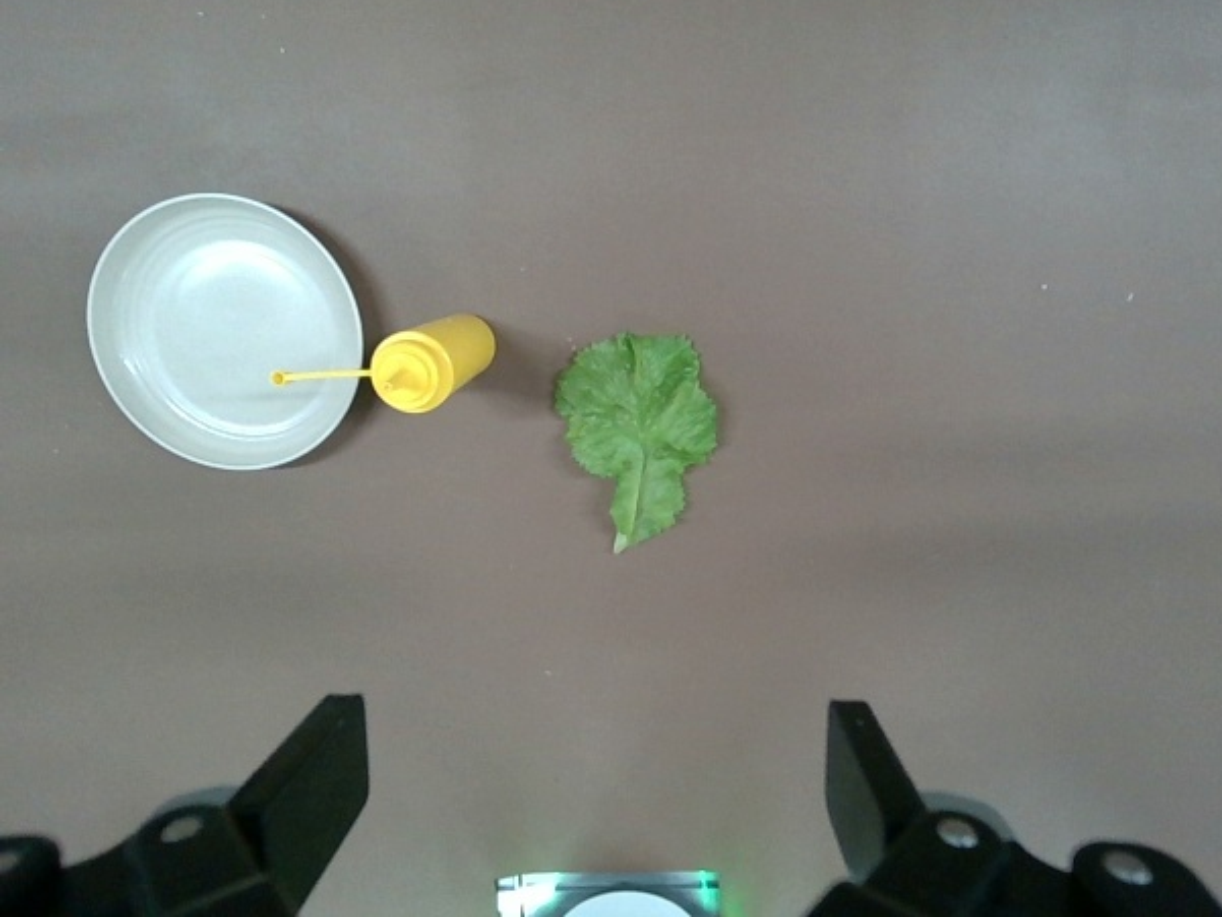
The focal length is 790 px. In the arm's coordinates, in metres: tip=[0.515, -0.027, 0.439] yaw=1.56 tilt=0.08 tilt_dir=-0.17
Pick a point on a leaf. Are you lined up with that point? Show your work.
Leaf: pixel (635, 407)
Spot straight below the gripper: (641, 404)
Gap right in the image ≈ -0.005 m
Gap up in the image ≈ -0.003 m
Image right, in the arm's axes = (cos(yaw), sin(yaw)) = (cos(1.56), sin(1.56)) = (0.011, 1.000)
Image up, in the arm's axes = (-sin(yaw), cos(yaw)) = (-1.000, 0.011)
Move = gap right × image right + gap up × image up = -0.005 × (0.011, 1.000) + (-0.003) × (-1.000, 0.011) = (0.003, -0.005) m
New position = tip + move = (0.515, -0.027) + (0.003, -0.005) = (0.518, -0.032) m
Length of the move = √(0.003² + (-0.005)²) = 0.006 m
Lined up (within 0.02 m)? 0.006 < 0.02, so yes
